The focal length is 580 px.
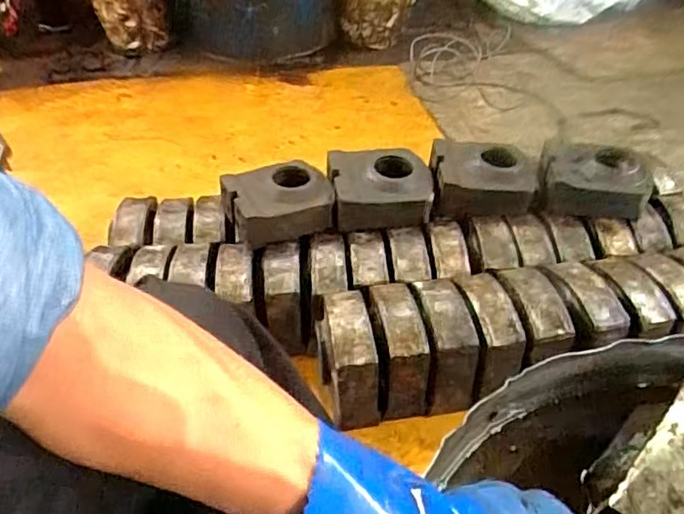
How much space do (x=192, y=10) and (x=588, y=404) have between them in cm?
219.4

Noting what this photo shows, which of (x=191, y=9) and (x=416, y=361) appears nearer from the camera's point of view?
(x=416, y=361)

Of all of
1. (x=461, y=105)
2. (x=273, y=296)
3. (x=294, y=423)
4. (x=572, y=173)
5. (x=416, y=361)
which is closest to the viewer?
(x=294, y=423)

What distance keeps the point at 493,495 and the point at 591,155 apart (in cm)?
91.6

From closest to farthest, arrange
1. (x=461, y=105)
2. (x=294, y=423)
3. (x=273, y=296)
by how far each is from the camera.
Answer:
(x=294, y=423), (x=273, y=296), (x=461, y=105)

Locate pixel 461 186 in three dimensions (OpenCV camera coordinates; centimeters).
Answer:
(22.1, -12.9, 106.6)

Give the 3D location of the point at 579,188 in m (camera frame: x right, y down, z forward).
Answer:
(0.441, -0.127, 1.077)

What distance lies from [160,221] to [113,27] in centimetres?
144.1

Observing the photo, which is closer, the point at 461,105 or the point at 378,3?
the point at 461,105

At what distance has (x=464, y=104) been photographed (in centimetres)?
189.1

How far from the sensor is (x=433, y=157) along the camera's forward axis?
116.4cm

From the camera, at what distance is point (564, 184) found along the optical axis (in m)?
1.078

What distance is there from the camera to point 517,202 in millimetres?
1083

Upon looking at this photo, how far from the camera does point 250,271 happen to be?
103.1 centimetres

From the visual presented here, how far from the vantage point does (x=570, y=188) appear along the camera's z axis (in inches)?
42.43

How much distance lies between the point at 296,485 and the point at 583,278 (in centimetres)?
78.7

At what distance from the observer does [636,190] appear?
3.487 ft

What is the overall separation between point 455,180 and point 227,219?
431mm

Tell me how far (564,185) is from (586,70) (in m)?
1.387

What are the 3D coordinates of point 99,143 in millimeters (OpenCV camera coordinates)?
(-750, -351, 1793)

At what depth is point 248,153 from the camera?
168.2 cm

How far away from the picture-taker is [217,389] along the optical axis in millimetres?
301

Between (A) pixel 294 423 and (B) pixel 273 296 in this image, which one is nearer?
(A) pixel 294 423
